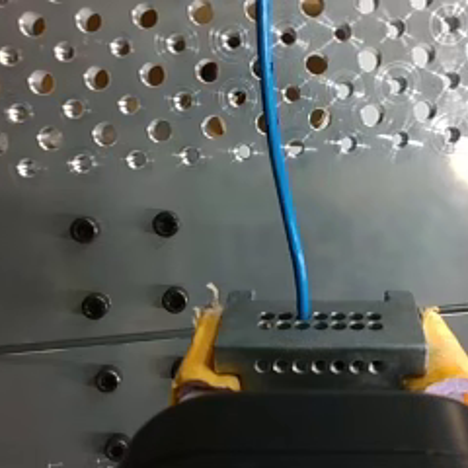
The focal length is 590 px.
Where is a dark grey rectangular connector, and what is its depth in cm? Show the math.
Position in the image: (355, 348)
Edges: (217, 341), (424, 341)
Size in the image = 424 − 217 = 207 px
True size ≈ 3.9 cm
Distance from the camera = focal length × true size / size in the image = 590 × 3.9 / 207 = 11.1 cm
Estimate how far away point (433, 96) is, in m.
0.222
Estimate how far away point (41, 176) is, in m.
0.220
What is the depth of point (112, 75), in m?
0.214
